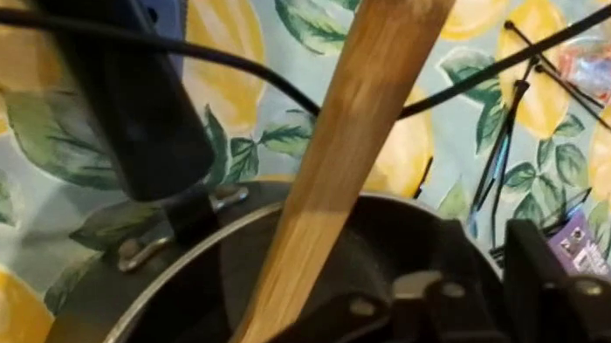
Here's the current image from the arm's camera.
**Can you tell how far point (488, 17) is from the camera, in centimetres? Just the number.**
35.1

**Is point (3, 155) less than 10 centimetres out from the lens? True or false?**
false

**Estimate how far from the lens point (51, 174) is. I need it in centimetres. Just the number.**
24.9

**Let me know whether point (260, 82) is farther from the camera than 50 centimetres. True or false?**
false

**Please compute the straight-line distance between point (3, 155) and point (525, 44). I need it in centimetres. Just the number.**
27.6

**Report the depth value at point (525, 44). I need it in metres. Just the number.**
0.366

